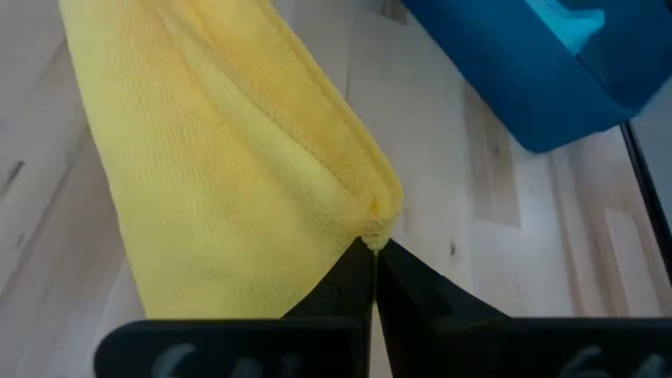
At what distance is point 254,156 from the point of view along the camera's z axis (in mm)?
155

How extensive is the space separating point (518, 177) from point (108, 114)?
25.3 cm

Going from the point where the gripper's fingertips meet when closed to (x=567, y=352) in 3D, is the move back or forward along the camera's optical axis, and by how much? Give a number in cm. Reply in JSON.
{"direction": "back", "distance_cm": 7.5}

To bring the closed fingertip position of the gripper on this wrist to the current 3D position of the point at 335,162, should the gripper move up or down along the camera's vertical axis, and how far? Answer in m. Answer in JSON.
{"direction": "up", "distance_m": 0.032}

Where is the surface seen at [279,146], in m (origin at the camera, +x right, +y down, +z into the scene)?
(-0.026, -0.020, 0.150)

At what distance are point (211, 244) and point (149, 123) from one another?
0.064 meters

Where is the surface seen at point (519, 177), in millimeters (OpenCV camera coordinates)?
(130, -11, 244)

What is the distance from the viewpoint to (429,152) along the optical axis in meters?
0.223

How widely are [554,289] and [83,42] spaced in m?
0.298

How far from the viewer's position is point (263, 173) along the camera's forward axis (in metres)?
0.154

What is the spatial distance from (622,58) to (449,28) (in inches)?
8.12

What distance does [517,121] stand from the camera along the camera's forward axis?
0.834 ft

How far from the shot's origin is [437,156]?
0.737 ft

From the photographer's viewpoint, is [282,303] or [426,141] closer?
[282,303]

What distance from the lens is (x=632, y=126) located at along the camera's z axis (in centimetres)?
33.2

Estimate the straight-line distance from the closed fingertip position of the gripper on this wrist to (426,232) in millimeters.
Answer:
98

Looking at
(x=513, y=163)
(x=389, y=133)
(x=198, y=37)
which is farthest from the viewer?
(x=513, y=163)

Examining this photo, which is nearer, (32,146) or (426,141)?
(32,146)

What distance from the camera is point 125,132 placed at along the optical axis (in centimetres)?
15.3

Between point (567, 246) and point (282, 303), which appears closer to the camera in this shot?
point (282, 303)

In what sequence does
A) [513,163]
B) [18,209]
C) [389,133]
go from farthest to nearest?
[513,163]
[389,133]
[18,209]

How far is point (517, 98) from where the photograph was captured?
245mm

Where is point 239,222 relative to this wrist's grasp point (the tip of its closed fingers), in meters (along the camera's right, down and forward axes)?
(-0.053, -0.006, 0.039)

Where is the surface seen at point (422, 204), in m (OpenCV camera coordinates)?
(0.050, 0.007, 0.205)

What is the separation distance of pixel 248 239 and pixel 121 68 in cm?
10.3

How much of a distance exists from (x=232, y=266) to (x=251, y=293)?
14mm

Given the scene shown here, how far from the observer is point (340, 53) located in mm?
231
